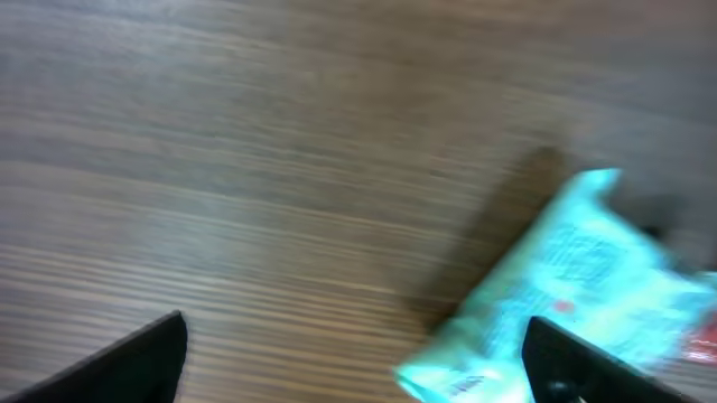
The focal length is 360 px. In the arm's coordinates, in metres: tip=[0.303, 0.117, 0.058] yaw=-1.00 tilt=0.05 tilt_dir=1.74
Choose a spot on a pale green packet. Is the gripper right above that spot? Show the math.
Pale green packet: at (584, 274)
Spot straight below the gripper: (363, 218)
Error right in the picture ~ 0.085 m
Error up in the picture ~ -0.010 m
Picture right, in the arm's axes = (cos(yaw), sin(yaw)) = (cos(-1.00), sin(-1.00)) = (0.540, -0.841)
Picture up, in the arm's axes = (-sin(yaw), cos(yaw)) = (0.841, 0.540)
Move = error right * picture right + error up * picture up = 0.085 * (0.540, -0.841) + (-0.010) * (0.841, 0.540) = (0.037, -0.077) m
New position = tip + move = (0.303, 0.117) + (0.037, -0.077) = (0.340, 0.040) m
Length of the move = sqrt(0.037**2 + (-0.077)**2) = 0.085 m
Lined up (within 0.02 m)? 0.085 >= 0.02, so no
